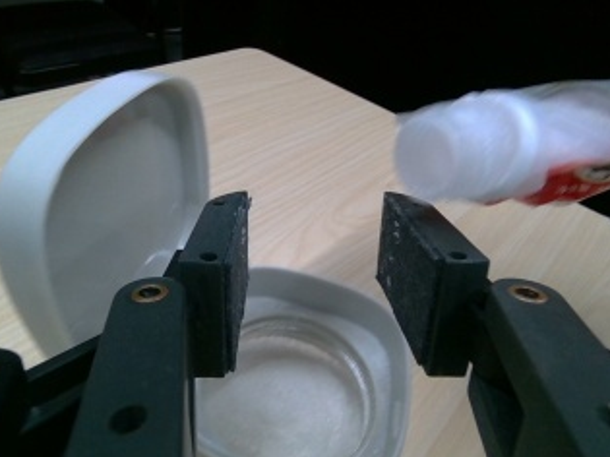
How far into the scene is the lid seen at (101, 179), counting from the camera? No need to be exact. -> 106 millimeters
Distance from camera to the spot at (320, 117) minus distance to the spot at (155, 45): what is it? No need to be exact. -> -656 millimeters
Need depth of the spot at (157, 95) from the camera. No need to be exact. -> 114 millimeters
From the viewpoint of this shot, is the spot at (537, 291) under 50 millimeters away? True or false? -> false
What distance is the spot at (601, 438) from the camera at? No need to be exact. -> 48 millimeters
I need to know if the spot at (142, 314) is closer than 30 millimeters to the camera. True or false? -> false
